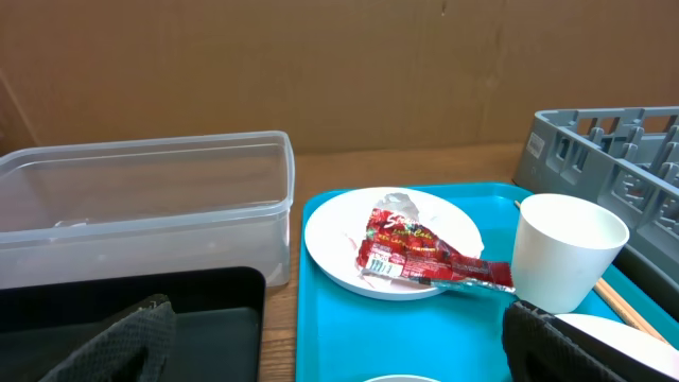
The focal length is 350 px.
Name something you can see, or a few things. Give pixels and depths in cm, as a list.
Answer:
- brown cardboard wall (340, 64): 55.0 cm

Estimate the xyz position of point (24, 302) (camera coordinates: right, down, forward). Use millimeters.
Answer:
(-257, 90, 278)

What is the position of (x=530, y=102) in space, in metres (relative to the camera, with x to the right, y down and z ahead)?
(0.339, -0.160, 0.610)

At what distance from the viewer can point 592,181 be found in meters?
0.370

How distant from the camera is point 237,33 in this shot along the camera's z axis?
1.693 ft

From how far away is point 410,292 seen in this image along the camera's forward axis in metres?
0.297

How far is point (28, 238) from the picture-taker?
0.839 feet

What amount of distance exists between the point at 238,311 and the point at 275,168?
0.630 ft

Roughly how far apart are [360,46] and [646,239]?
43.2 cm

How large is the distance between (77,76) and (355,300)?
1.811 feet

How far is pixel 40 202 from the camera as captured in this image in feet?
1.371

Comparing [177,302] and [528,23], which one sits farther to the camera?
[528,23]

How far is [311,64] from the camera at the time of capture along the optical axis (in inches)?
21.52

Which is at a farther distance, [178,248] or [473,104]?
[473,104]

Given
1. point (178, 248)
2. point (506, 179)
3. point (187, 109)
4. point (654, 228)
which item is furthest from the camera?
point (187, 109)

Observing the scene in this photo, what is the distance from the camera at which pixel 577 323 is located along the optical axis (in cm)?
23.4

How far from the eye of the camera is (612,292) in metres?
0.312

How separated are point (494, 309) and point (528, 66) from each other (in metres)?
0.454
